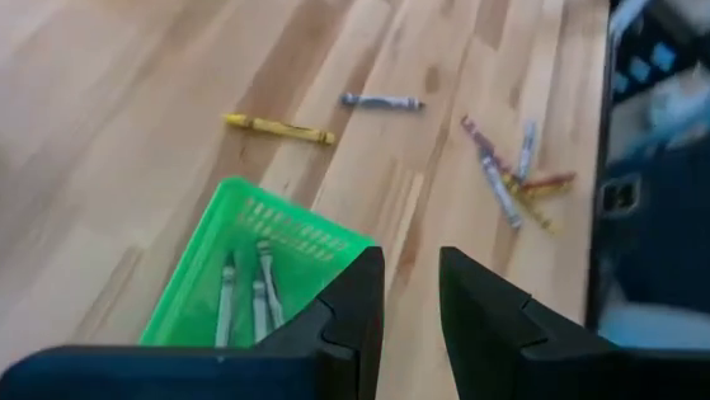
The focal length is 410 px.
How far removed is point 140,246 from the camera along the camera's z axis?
0.279 m

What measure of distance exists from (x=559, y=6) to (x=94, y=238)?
2.069 ft

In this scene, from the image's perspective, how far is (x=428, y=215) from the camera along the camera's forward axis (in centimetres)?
38.1

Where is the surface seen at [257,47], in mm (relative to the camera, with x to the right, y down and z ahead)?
(-83, -130, 354)

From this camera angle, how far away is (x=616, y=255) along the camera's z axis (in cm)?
44.9

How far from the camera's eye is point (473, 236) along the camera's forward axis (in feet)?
1.299

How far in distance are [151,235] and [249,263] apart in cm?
6.7

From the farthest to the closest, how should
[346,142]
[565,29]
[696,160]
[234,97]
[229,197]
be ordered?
[696,160] > [565,29] > [346,142] > [234,97] > [229,197]

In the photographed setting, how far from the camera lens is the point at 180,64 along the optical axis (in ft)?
1.061

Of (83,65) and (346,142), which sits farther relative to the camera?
(346,142)

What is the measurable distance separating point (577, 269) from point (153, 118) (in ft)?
1.444

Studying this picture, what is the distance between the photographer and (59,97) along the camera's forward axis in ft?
0.928

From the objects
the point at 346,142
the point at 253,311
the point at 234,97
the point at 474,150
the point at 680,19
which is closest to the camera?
the point at 253,311

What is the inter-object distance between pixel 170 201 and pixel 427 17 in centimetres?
33.3

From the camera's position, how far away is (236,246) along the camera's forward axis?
29.9 centimetres

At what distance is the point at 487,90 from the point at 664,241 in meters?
0.950

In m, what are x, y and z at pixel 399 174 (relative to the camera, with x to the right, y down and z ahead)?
(0.041, -0.023, 0.380)

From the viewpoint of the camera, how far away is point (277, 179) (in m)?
0.331

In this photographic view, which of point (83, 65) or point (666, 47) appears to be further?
point (666, 47)

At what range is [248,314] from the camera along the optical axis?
290mm

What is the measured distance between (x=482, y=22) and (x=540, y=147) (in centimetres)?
16.9

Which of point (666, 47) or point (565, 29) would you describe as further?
point (666, 47)

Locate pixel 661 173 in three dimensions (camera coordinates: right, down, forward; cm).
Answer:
(88.6, -7.7, 113.2)
